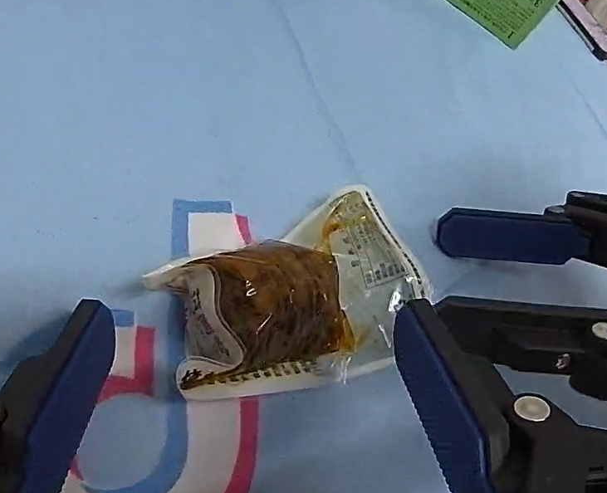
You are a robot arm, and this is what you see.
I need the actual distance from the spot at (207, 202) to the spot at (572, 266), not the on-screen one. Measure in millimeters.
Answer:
~187 millimeters
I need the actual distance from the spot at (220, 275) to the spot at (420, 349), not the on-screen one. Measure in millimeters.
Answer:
~50 millimeters
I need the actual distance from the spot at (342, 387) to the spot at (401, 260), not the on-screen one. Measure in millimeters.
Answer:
~48 millimeters
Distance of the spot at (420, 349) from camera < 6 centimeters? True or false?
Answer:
False
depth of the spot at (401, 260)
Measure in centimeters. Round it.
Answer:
~17 centimeters
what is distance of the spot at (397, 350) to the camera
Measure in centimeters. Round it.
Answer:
~12 centimeters
